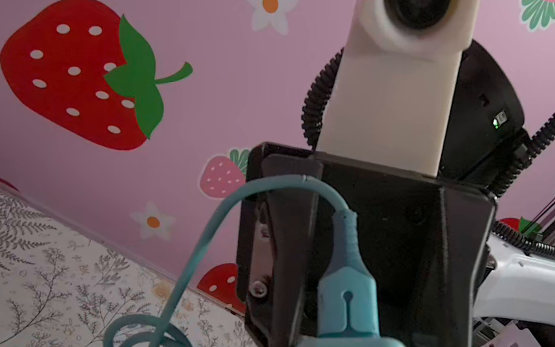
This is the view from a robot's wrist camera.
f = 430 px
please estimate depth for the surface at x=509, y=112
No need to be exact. 9 inches
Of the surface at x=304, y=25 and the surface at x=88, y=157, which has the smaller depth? The surface at x=304, y=25
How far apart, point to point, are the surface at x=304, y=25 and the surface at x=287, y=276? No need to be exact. 20 inches
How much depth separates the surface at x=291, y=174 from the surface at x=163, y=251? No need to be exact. 22 inches
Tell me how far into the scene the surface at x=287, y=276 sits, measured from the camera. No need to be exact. 5 inches
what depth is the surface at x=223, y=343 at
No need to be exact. 24 inches
